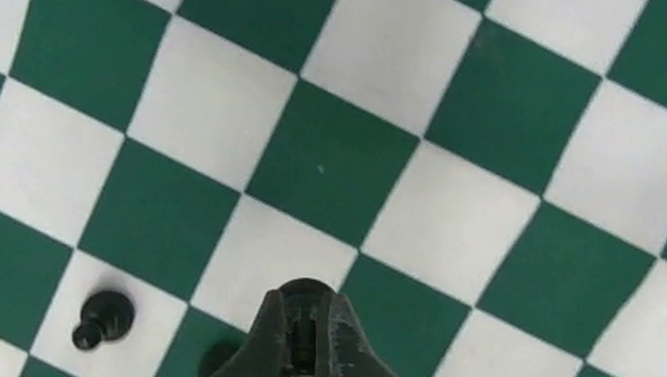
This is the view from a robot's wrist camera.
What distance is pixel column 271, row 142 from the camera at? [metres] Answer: Approximately 0.204 meters.
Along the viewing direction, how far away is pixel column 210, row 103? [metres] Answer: It's roughly 0.203 meters from the lens.
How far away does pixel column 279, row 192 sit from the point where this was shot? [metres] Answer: Roughly 0.206 meters from the viewpoint.
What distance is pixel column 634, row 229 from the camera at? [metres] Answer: About 0.206 meters from the camera.
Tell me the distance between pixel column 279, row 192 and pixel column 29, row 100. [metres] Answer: About 0.076 meters, straight-line.
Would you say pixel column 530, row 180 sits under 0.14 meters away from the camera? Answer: No.
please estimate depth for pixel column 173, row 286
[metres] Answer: It's 0.212 meters away.
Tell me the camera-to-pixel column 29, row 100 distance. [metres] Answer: Around 0.204 meters.
